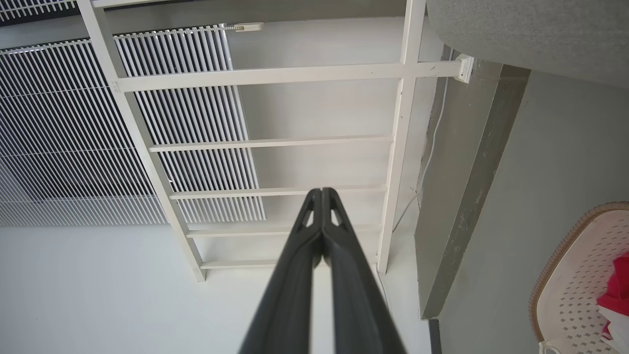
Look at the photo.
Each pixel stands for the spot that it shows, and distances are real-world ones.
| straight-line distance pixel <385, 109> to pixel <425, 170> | 28.1 centimetres |
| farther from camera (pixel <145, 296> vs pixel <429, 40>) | pixel <145, 296> |
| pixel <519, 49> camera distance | 20.3 centimetres |
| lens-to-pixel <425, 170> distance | 89.5 centimetres |
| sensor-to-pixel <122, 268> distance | 115.7 centimetres |
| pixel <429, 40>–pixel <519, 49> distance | 72.8 centimetres |
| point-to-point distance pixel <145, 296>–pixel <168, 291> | 11.1 centimetres |
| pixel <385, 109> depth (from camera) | 95.4 centimetres |
